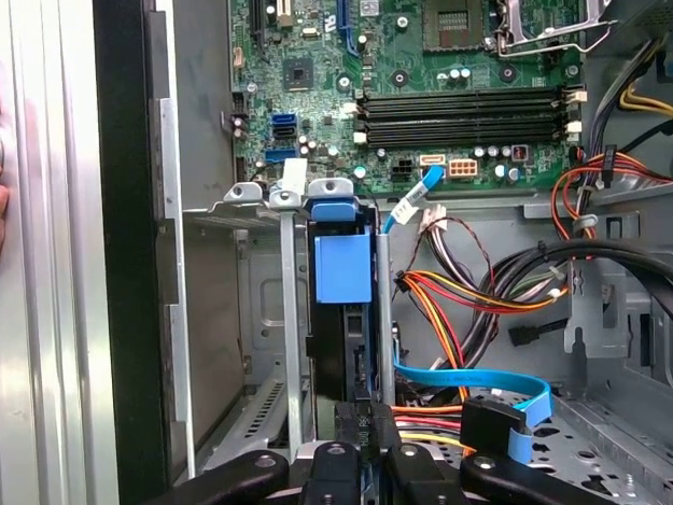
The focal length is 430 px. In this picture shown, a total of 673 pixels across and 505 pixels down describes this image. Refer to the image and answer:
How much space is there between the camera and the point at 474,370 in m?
0.201

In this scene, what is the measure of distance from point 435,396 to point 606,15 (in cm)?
26.2

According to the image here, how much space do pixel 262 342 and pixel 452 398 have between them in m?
0.147

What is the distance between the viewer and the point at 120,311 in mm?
153

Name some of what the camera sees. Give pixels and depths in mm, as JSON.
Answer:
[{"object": "disk", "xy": [344, 319], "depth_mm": 169}]

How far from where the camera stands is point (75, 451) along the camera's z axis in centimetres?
33.7

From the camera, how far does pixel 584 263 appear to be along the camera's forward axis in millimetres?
255

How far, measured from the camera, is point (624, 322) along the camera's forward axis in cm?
25.4

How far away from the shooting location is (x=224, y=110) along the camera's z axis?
29.3 cm

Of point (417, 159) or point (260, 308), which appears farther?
point (260, 308)

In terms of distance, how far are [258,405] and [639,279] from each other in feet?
0.733

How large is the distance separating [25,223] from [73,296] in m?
0.070

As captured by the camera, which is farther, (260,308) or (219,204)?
(260,308)

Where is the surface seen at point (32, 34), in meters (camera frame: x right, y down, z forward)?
(-0.238, -0.170, 0.332)

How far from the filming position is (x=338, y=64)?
0.303 metres

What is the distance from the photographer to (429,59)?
300 mm

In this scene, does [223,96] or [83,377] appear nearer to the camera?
[223,96]

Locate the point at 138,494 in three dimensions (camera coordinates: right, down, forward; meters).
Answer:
(-0.073, 0.089, 0.153)
